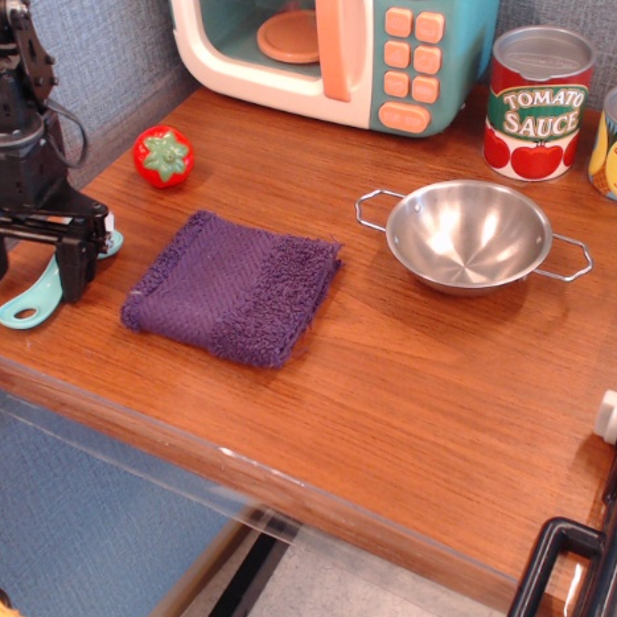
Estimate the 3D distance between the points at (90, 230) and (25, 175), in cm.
5.0
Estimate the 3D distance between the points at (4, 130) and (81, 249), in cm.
7.7
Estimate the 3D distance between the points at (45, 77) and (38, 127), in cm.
2.7
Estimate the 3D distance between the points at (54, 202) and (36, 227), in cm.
2.2
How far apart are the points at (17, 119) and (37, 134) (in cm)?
1.4
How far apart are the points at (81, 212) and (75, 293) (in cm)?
5.6
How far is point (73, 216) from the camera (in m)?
0.45
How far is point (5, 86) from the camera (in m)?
0.40
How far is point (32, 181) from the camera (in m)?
0.44
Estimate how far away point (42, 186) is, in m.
0.46
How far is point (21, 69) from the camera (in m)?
0.41
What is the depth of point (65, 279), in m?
0.48
